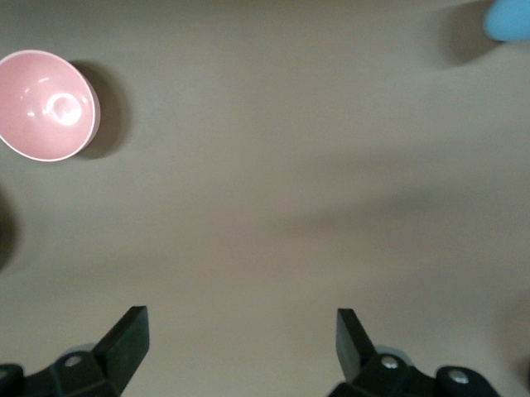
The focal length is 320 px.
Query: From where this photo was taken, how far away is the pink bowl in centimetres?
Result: The depth is 44.7 cm.
